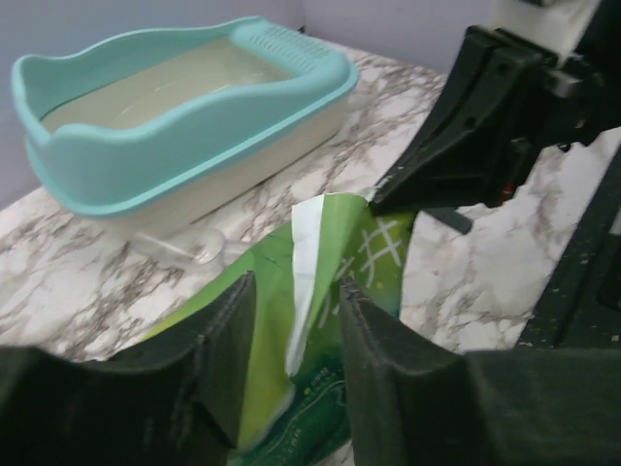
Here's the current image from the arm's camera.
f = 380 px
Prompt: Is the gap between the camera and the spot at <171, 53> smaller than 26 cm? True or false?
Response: false

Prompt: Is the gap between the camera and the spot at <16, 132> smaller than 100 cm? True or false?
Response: true

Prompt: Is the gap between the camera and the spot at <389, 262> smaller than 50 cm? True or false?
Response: true

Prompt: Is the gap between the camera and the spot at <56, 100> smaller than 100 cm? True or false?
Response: true

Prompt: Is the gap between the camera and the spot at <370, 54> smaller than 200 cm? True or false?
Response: true

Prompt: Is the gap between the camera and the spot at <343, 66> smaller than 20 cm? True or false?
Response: false

